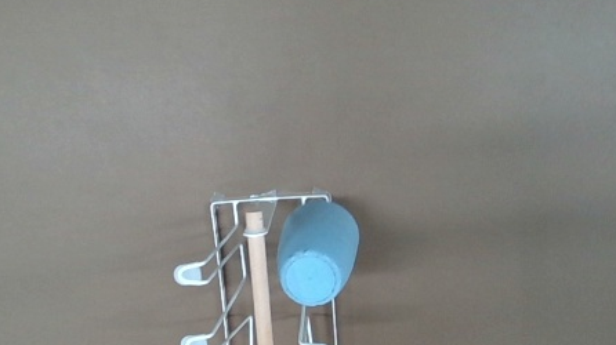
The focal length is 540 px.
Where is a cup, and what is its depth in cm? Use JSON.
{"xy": [318, 254], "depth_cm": 44.9}
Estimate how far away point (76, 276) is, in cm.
65.4
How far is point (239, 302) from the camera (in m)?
0.64
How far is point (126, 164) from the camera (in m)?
0.62
